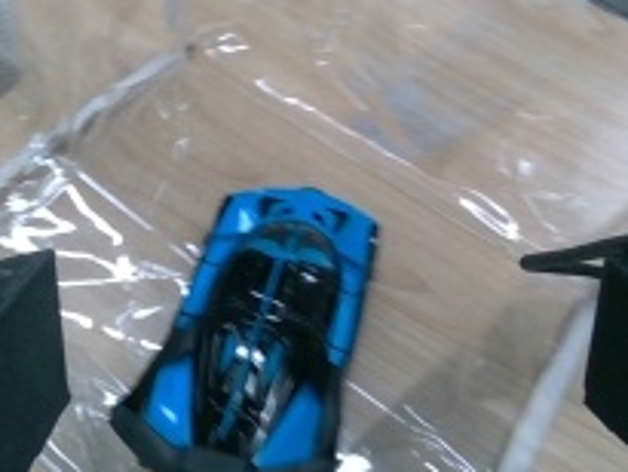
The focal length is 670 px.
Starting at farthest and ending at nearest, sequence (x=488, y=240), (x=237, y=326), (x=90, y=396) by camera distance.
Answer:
1. (x=488, y=240)
2. (x=90, y=396)
3. (x=237, y=326)

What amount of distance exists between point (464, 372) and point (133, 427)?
0.135 m

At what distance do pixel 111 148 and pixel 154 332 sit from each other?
0.333 feet

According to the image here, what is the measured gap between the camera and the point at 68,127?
31.9 cm

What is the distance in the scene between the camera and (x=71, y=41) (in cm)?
35.5

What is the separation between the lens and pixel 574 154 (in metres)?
0.348

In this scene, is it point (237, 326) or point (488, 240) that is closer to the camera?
point (237, 326)

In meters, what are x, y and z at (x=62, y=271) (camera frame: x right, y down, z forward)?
(-0.106, 0.015, 0.274)

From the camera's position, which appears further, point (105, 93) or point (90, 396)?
point (105, 93)

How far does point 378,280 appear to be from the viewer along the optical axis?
0.951 ft

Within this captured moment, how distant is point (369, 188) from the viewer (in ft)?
1.047

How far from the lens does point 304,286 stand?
22.6 centimetres

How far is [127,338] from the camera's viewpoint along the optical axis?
260mm

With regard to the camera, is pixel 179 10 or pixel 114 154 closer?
pixel 114 154

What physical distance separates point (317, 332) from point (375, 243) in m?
0.067

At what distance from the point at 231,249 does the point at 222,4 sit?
0.204m

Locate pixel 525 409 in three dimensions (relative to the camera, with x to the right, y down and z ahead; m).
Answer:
(0.082, 0.067, 0.263)

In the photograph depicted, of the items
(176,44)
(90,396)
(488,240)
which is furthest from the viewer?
(176,44)

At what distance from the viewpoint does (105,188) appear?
11.83 inches

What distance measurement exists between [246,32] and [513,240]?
0.608ft

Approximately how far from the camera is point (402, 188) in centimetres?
32.1

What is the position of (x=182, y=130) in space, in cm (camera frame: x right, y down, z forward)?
(-6.5, -5.2, 32.6)

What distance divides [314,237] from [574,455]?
0.129 metres
